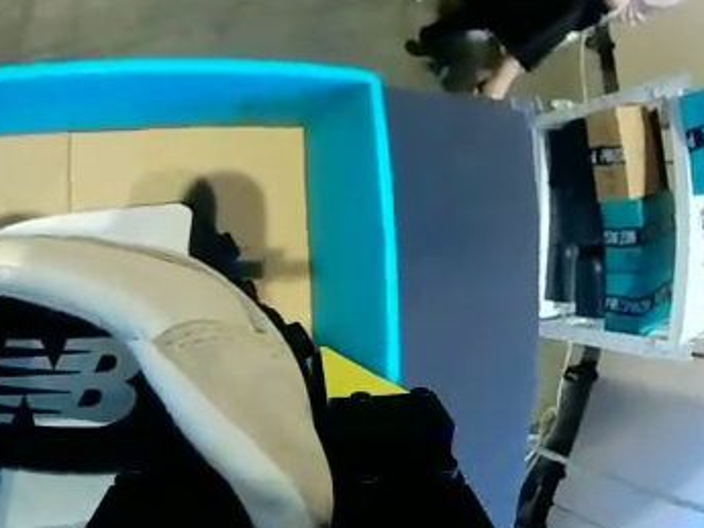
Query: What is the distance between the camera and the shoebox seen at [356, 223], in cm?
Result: 30.4
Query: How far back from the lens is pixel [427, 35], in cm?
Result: 128.9
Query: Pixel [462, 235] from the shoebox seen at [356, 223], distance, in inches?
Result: 8.3
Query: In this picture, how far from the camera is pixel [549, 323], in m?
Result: 1.428
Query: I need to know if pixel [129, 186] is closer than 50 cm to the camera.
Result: yep
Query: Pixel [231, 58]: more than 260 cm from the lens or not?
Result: nope
